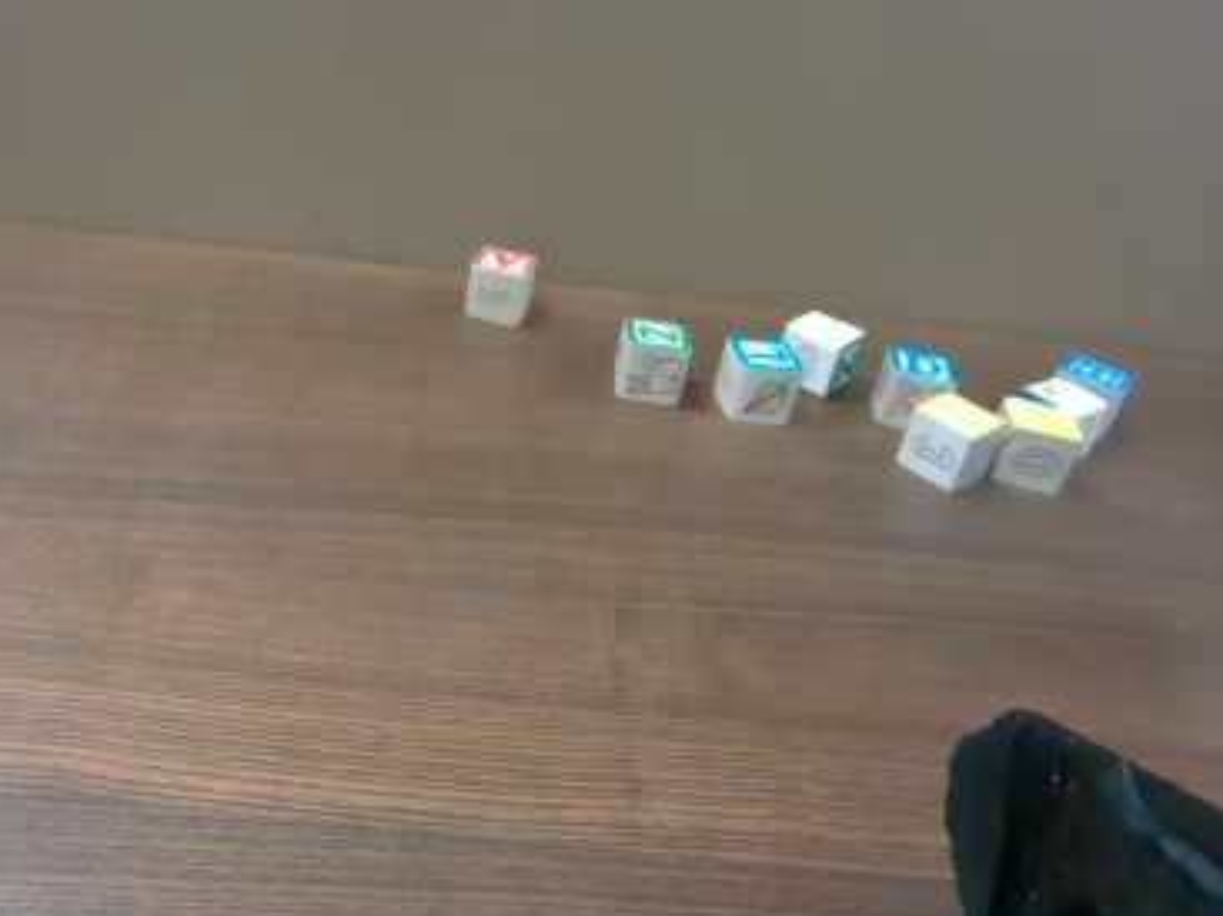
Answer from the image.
the cube near (957, 432) width = 0.039 m.
